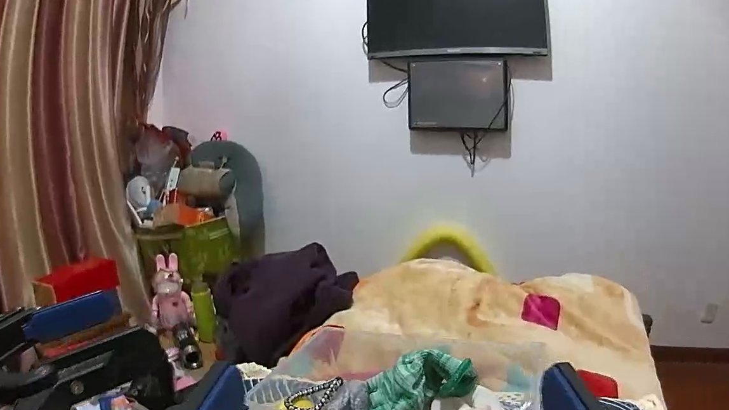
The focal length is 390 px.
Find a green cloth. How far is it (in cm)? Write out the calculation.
Location: (420, 376)
Edge pixels: (399, 359), (425, 409)
Apparent span = √((425 - 399)² + (409 - 359)²) = 56 px
Real span ≈ 4.4 cm
Depth = focal length · real span / apparent span = 390 · 4.4 / 56 = 30.6 cm
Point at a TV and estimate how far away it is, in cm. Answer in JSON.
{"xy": [484, 4], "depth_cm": 125.8}
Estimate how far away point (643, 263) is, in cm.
142.3
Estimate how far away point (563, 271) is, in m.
1.550
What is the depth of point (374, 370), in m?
0.448
